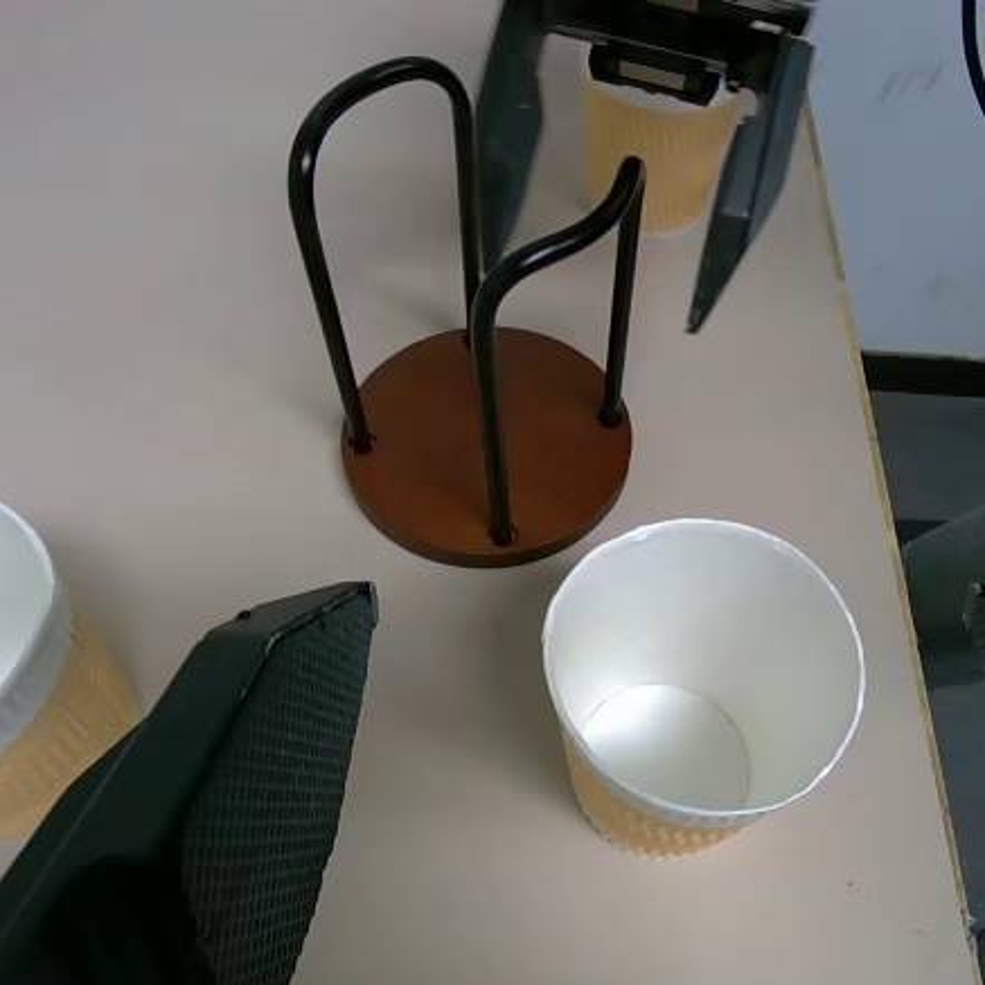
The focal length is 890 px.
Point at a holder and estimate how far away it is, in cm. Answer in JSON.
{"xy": [431, 449], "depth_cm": 32.3}
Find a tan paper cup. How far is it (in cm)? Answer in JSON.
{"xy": [677, 136], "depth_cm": 33.6}
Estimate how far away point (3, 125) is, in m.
0.410
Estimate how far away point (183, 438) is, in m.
0.330
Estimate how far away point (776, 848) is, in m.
0.269
